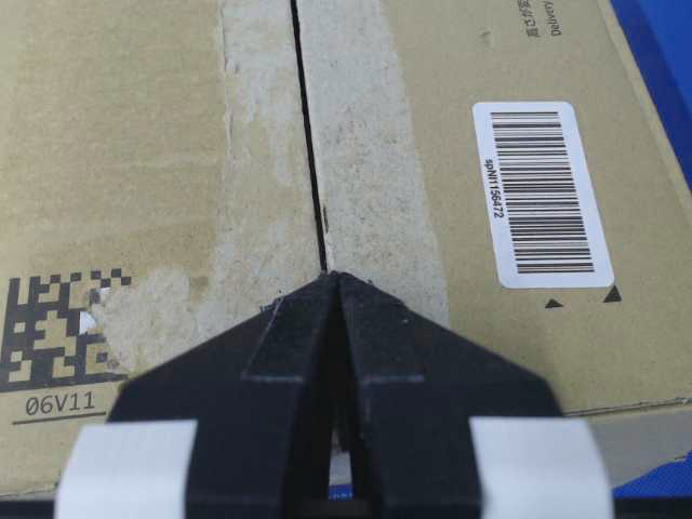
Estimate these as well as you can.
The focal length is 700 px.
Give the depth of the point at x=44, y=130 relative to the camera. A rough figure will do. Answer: Roughly 200mm.
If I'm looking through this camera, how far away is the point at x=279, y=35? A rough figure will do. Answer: Roughly 217mm.
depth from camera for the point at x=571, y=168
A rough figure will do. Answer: Roughly 194mm.
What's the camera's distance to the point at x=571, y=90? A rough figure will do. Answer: Roughly 207mm.
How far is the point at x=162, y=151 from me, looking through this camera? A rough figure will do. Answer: Roughly 197mm.
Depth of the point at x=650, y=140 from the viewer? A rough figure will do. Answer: Roughly 200mm.
